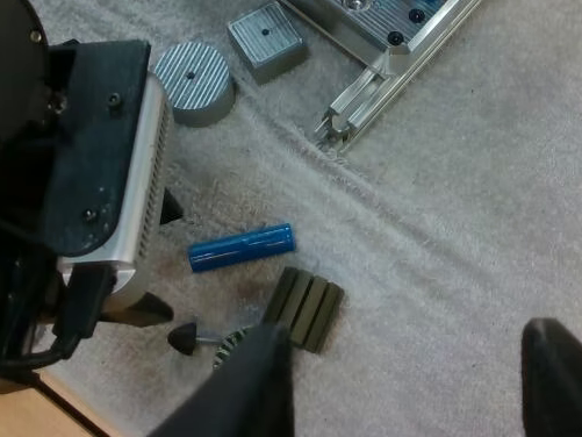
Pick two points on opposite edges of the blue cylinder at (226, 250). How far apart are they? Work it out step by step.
Actual size: about 6.4 cm
Edges: (190, 259), (292, 236)
Size in pixels = sqrt((292 - 190)^2 + (259 - 236)^2) = 105 px
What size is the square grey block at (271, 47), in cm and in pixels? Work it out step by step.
Actual size: about 4.6 cm
Edges: (250, 12), (285, 71)
Size in pixels = sqrt((285 - 250)^2 + (71 - 12)^2) = 69 px
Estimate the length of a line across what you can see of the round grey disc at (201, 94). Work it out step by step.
Actual size: about 5.6 cm
Edges: (180, 44), (214, 122)
Size in pixels = sqrt((214 - 180)^2 + (122 - 44)^2) = 85 px
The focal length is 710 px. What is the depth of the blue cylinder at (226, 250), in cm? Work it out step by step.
Distance from the camera = focal length * actual size / size in pixels = 710 * 6.4 / 105 = 43.3 cm
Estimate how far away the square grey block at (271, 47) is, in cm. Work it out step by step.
Distance from the camera = focal length * actual size / size in pixels = 710 * 4.6 / 69 = 47.3 cm
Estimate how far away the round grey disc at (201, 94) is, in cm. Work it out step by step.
Distance from the camera = focal length * actual size / size in pixels = 710 * 5.6 / 85 = 46.8 cm
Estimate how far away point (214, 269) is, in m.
0.447
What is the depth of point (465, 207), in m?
0.477
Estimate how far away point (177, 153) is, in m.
0.477
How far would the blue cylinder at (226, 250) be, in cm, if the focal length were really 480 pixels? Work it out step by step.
Distance from the camera = focal length * actual size / size in pixels = 480 * 6.4 / 105 = 29.3 cm
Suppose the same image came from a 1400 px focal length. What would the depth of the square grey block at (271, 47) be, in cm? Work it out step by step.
Distance from the camera = focal length * actual size / size in pixels = 1400 * 4.6 / 69 = 93.3 cm
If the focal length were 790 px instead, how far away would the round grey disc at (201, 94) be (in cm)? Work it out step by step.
Distance from the camera = focal length * actual size / size in pixels = 790 * 5.6 / 85 = 52.0 cm
